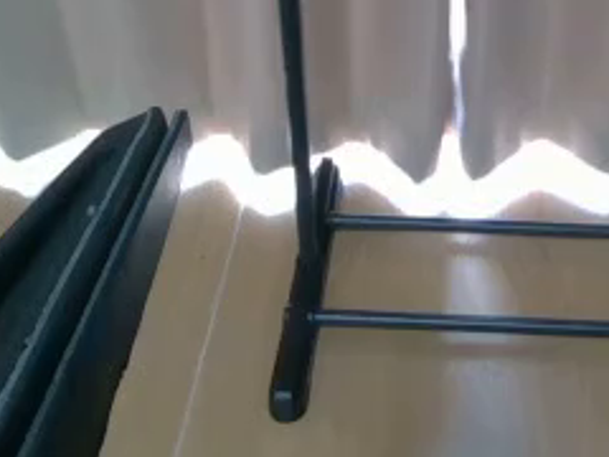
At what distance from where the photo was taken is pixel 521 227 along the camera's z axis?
1055mm

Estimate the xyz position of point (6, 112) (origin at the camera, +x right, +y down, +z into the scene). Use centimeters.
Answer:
(-39.8, -16.0, 117.5)

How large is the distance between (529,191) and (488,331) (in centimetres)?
24.1

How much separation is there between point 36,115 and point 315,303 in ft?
1.608

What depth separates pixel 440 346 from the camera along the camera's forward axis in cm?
95.2

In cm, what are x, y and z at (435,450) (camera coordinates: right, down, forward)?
(13.8, 23.0, 86.6)

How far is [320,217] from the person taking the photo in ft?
3.536

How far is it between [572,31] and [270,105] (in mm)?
400

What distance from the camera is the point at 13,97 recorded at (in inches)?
45.65

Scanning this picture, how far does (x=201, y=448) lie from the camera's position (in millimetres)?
906

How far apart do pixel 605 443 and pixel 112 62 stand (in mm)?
762

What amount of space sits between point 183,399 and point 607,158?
0.616 meters

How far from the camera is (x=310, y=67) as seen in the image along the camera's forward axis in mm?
1052

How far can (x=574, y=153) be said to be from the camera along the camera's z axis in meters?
1.089

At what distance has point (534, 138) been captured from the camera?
1094mm

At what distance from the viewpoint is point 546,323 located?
3.122 ft

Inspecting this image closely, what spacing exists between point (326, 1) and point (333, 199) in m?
0.271

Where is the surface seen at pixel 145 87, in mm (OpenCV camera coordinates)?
(-205, -188, 1115)
